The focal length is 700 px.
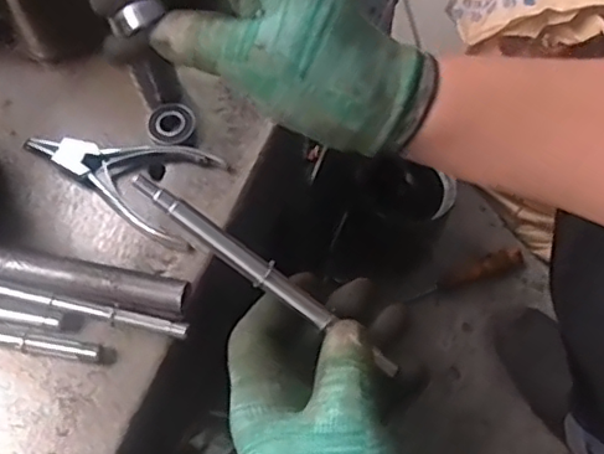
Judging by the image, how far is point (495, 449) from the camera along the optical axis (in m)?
0.815

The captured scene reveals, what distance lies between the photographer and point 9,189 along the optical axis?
0.473 m

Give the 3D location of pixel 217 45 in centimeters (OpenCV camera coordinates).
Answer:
(-3.9, -8.4, 32.6)

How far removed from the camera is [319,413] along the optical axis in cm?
30.4

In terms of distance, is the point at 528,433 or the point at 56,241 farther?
the point at 528,433

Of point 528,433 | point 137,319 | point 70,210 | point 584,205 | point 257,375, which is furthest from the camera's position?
point 528,433

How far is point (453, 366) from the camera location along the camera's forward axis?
86.8 centimetres

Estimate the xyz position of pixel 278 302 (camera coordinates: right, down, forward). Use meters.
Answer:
(-0.012, 0.038, 0.346)

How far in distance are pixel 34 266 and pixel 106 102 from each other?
0.469ft

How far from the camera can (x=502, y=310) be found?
880mm

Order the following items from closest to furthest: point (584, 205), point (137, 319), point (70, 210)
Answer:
1. point (584, 205)
2. point (137, 319)
3. point (70, 210)

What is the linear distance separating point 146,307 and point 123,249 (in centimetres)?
5.0

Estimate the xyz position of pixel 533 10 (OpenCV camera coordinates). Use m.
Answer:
(0.273, -0.254, 0.840)

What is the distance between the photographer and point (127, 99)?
1.679ft

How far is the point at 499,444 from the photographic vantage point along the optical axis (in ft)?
2.689

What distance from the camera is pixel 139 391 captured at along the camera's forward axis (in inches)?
16.50

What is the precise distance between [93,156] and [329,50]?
0.216 m

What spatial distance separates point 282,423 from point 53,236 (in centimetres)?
23.4

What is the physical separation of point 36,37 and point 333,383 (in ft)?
1.155

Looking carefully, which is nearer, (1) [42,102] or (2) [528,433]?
(1) [42,102]

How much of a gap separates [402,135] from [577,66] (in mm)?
97

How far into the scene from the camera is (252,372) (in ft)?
1.076
